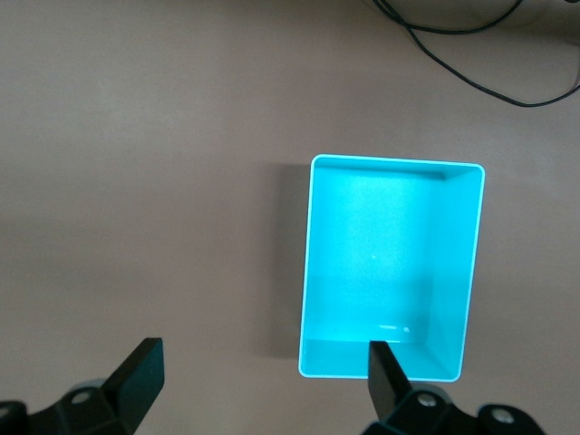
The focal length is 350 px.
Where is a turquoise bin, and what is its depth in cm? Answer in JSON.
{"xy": [393, 222], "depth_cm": 58.7}
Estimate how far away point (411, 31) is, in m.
0.552
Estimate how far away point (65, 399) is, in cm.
10.5
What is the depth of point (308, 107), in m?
0.562
